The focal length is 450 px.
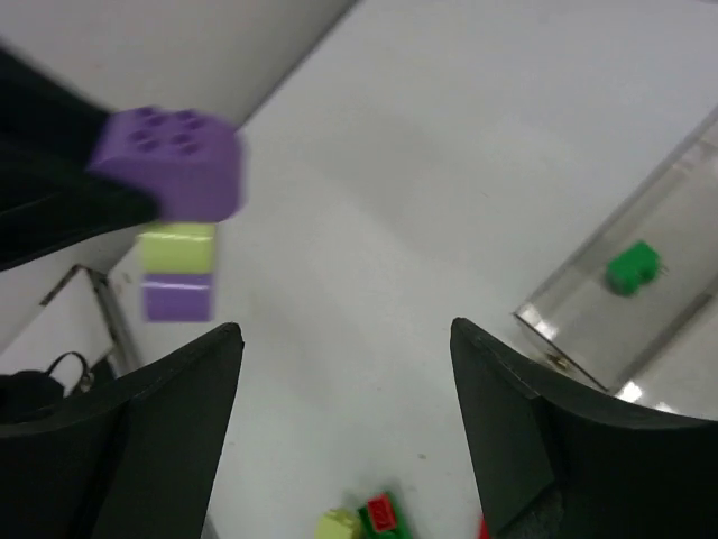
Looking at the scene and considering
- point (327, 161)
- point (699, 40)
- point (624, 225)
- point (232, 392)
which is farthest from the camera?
point (327, 161)

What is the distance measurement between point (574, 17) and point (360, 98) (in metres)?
0.25

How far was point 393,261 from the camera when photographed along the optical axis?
17.83 inches

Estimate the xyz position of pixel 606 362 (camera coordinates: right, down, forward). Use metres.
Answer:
(0.185, 0.068, 0.332)

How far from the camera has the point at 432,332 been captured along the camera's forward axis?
405 millimetres

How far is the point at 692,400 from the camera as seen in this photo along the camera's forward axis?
0.981 ft

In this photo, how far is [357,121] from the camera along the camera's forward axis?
0.55 meters

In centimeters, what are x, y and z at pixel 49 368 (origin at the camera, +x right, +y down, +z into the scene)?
(-45.7, 14.1, 64.3)

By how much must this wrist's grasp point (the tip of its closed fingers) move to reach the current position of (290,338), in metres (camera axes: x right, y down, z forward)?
(-0.071, 0.051, 0.327)

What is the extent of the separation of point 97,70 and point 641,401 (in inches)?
28.39

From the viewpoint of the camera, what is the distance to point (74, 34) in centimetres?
55.6

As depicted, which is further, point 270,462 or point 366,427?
point 270,462

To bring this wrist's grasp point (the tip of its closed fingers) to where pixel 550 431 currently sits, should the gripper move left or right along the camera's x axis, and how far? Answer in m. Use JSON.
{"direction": "right", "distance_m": 0.036}

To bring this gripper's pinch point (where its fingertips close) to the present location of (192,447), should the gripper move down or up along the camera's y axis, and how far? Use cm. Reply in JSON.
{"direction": "down", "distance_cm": 2.2}

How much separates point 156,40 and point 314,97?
0.24 metres

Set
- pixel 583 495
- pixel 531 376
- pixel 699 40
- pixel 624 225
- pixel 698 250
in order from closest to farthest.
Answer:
pixel 583 495 < pixel 531 376 < pixel 698 250 < pixel 624 225 < pixel 699 40

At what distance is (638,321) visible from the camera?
0.33 metres

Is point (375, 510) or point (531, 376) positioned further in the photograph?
point (375, 510)

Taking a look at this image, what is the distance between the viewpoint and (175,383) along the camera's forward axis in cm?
9.6

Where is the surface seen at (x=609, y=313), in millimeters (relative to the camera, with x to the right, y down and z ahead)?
(194, 32, 343)

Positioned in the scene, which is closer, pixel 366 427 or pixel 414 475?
pixel 414 475

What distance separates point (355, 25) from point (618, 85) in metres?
0.38

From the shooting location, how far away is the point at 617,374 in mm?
326

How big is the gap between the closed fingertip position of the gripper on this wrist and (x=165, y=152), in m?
0.11

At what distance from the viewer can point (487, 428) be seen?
0.11 m

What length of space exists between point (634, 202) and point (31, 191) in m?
0.41

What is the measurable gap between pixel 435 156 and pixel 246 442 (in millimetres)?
360
